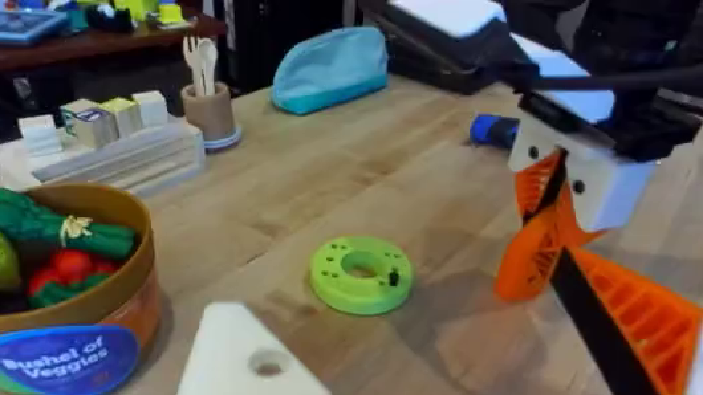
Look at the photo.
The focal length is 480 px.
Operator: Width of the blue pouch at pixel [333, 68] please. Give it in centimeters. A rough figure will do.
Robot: 10 centimeters
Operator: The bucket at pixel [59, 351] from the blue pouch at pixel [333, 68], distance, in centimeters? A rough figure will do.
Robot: 58 centimeters
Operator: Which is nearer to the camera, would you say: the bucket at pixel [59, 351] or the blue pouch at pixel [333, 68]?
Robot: the bucket
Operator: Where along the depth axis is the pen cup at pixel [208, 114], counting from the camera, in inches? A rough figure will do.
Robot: 23 inches
